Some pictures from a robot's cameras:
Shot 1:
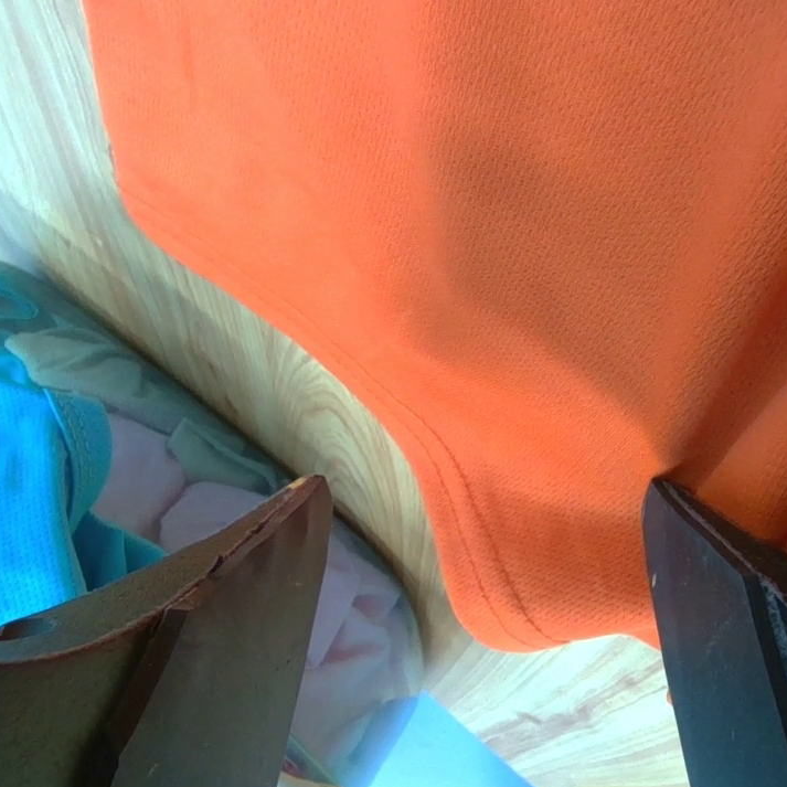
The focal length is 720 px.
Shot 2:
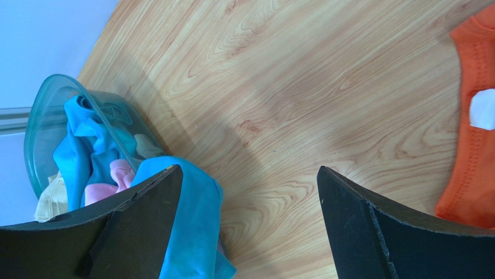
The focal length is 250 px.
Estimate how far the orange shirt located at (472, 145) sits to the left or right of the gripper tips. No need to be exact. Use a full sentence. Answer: The arm's lateral step to align the jaws with the orange shirt located at (472, 145) is 6 inches to the right.
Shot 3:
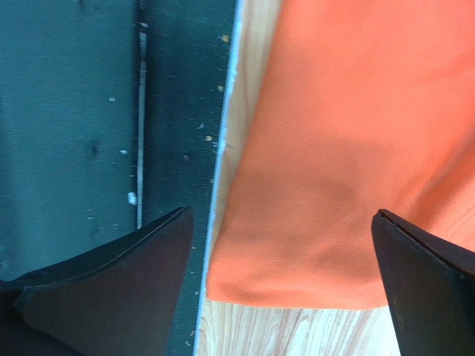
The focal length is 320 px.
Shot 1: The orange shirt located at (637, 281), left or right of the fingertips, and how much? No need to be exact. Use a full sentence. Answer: With respect to the gripper tips, the lateral displacement of the orange shirt located at (637, 281) is 1 inch to the right.
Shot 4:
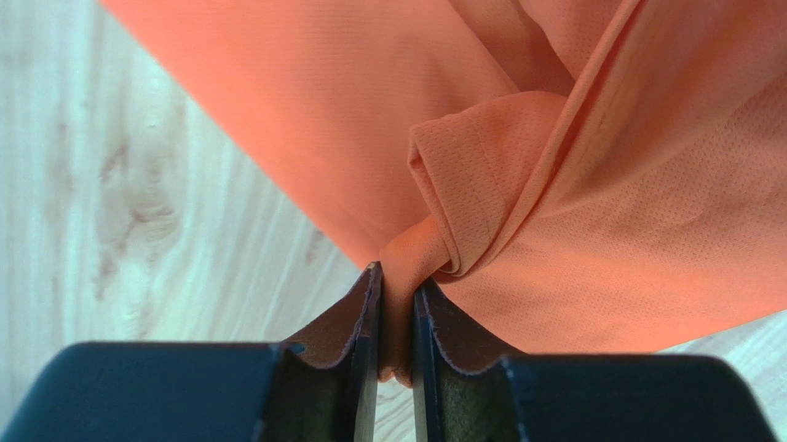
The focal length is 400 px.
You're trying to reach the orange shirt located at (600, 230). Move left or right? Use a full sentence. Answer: To reach the orange shirt located at (600, 230), the hand has to go right.
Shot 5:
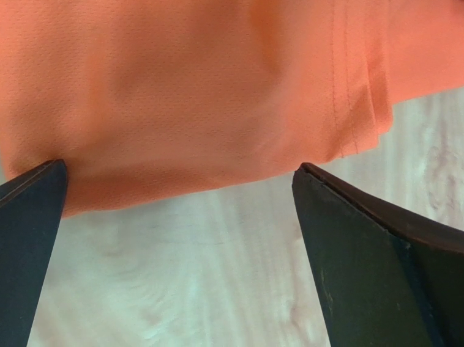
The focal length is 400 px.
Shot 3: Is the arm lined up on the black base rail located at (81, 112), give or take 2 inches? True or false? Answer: false
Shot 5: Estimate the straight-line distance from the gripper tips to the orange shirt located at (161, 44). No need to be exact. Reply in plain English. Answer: Distance from the fingertips to the orange shirt located at (161, 44): 2 inches.
